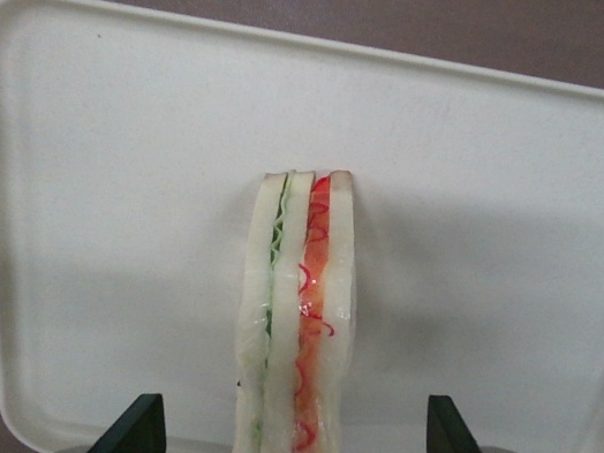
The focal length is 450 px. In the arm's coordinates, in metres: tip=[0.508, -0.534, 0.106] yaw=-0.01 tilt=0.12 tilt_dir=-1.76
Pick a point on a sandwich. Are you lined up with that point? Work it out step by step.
Sandwich: at (295, 334)
Spot straight below the gripper: (303, 378)
Offset right in the image ≈ -0.003 m
Offset up in the image ≈ 0.015 m
Image right, in the arm's axes = (cos(yaw), sin(yaw)) = (cos(-0.01), sin(-0.01)) = (1.000, -0.010)
Image up, in the arm's axes = (-sin(yaw), cos(yaw)) = (0.010, 1.000)
Move = offset right · image right + offset up · image up = -0.003 · (1.000, -0.010) + 0.015 · (0.010, 1.000) = (-0.003, 0.015) m
Goal = tip + move = (0.508, -0.534) + (-0.003, 0.015) = (0.505, -0.519) m
Distance to move = √((-0.003)² + 0.015²) = 0.015 m
Lined up (within 0.02 m)? 0.015 < 0.02, so yes
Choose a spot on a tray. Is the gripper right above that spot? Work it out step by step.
Tray: at (112, 149)
Spot straight below the gripper: (303, 378)
Offset right in the image ≈ -0.106 m
Offset up in the image ≈ 0.087 m
Image right, in the arm's axes = (cos(yaw), sin(yaw)) = (cos(-0.01), sin(-0.01)) = (1.000, -0.010)
Image up, in the arm's axes = (-sin(yaw), cos(yaw)) = (0.010, 1.000)
Move = offset right · image right + offset up · image up = -0.106 · (1.000, -0.010) + 0.087 · (0.010, 1.000) = (-0.105, 0.088) m
Goal = tip + move = (0.508, -0.534) + (-0.105, 0.088) = (0.403, -0.446) m
Distance to move = √((-0.105)² + 0.088²) = 0.137 m
Lined up (within 0.02 m)? 0.137 ≥ 0.02, so no
